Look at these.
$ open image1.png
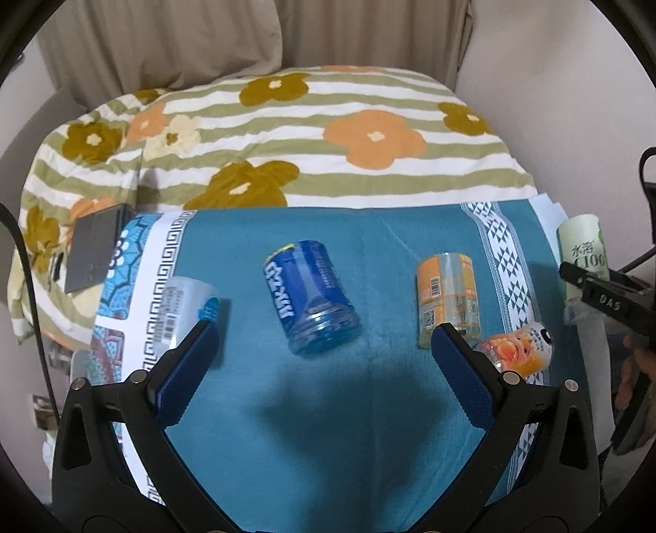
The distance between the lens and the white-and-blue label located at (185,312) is 19 cm.
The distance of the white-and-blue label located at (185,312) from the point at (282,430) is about 14 cm.
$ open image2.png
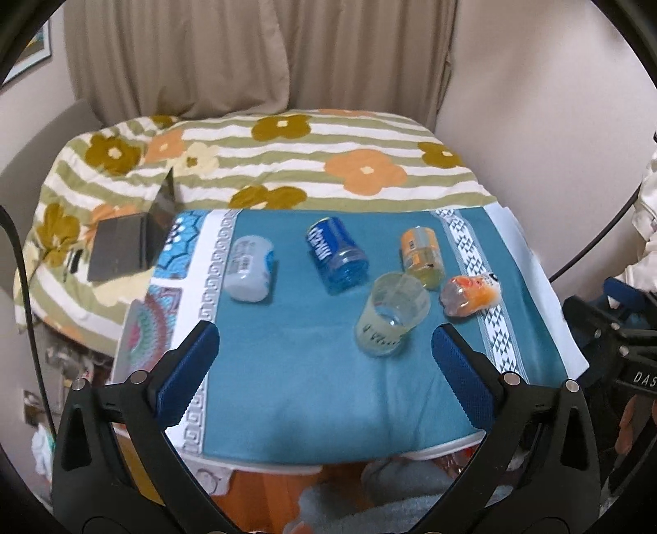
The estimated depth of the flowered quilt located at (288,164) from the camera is 84 cm.
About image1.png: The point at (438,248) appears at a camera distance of 28 cm.
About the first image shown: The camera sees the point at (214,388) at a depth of 20 cm.
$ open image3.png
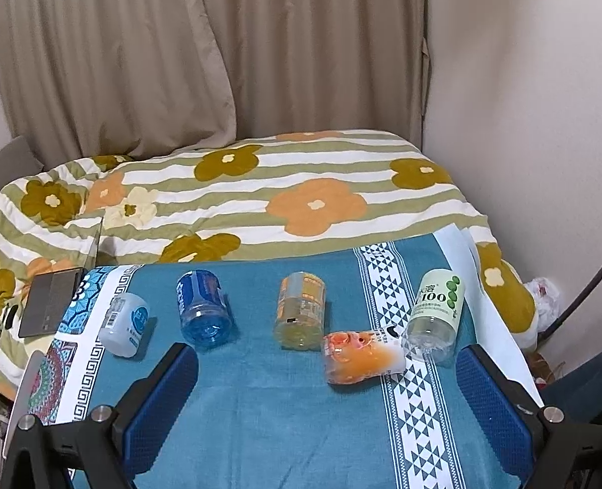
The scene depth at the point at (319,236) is 80 cm.
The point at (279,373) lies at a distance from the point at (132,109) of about 146 cm.
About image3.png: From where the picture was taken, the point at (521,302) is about 51 cm away.
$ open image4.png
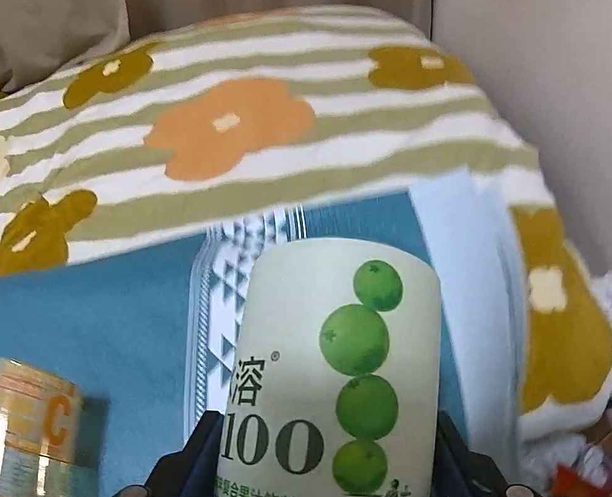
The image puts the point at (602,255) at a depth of 53 cm.
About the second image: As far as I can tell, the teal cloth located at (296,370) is 28 cm from the camera.
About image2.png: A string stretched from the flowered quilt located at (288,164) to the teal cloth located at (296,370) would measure 73 cm.
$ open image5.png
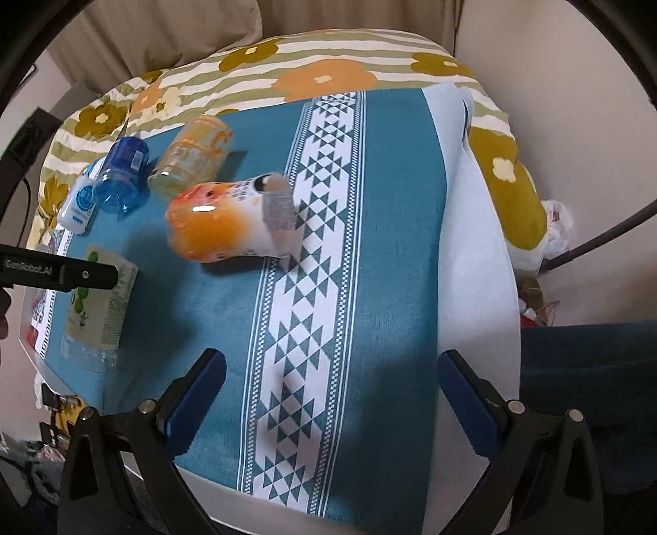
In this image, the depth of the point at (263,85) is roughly 56 cm.
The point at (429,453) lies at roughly 13 cm from the camera.
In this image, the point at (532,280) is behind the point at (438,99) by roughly 31 cm.
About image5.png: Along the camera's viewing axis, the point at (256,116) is 25 cm out.
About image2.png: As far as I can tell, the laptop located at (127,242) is 60 cm from the camera.
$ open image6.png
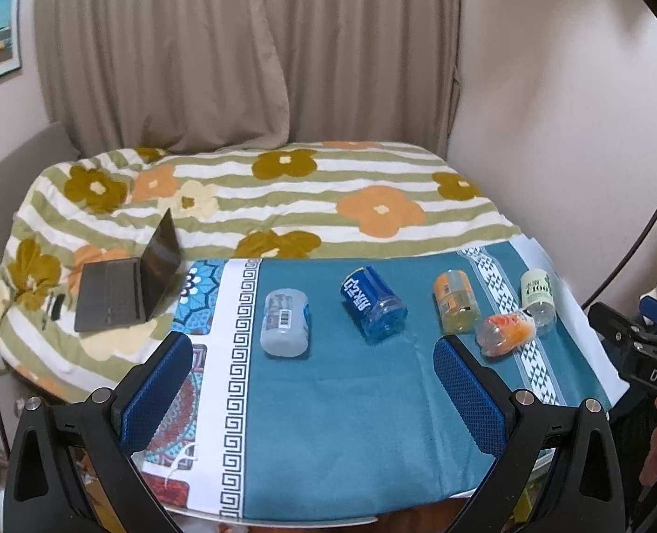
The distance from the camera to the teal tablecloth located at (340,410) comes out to 31 cm.
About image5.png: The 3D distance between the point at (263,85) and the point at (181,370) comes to 76 cm.
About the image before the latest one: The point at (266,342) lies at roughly 17 cm from the camera.
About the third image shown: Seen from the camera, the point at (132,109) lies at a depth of 125 cm.
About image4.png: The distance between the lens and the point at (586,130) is 53 cm.
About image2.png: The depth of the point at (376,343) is 26 cm.
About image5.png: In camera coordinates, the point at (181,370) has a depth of 16 cm.
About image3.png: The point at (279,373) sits 34 cm from the camera.
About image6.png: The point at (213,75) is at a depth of 101 cm.
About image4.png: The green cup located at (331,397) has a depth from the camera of 8 cm.
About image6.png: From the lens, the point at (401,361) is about 36 cm away.
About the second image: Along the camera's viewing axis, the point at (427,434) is 23 cm out.
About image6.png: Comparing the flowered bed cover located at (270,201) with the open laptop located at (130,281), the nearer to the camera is the open laptop.
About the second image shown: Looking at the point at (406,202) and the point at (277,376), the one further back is the point at (406,202).
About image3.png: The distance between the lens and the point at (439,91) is 113 cm.
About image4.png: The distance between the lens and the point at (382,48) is 76 cm.
